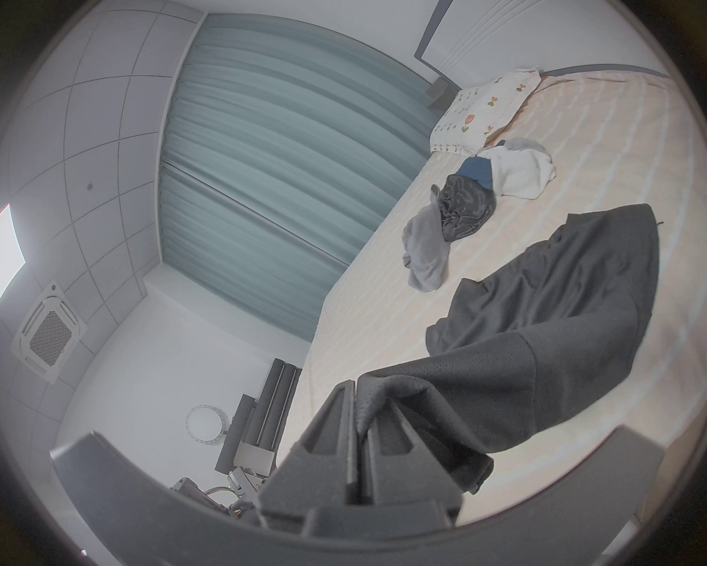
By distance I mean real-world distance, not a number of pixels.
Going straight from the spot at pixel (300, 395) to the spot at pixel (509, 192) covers 127.8 centimetres.
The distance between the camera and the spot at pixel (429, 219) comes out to 48.0 centimetres.
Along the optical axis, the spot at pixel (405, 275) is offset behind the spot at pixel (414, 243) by 15.6 centimetres.
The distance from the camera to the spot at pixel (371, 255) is 115.0 centimetres.
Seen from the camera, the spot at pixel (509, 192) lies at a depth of 32.6 centimetres.
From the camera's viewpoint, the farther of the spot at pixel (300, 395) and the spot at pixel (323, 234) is the spot at pixel (323, 234).
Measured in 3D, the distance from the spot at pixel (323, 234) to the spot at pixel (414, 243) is 139.6 centimetres.
